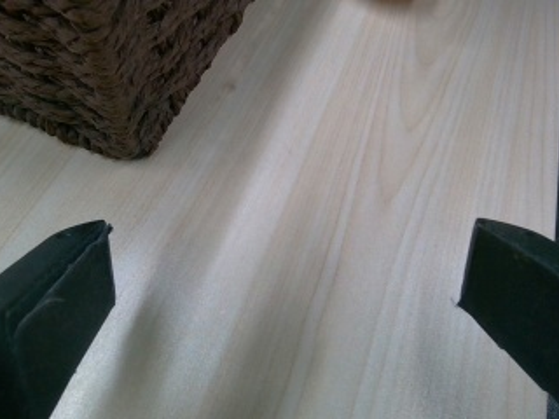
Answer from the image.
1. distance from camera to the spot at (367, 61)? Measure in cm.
about 18.6 centimetres
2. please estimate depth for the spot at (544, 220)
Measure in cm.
about 16.7 centimetres
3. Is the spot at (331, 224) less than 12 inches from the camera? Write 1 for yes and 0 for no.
1
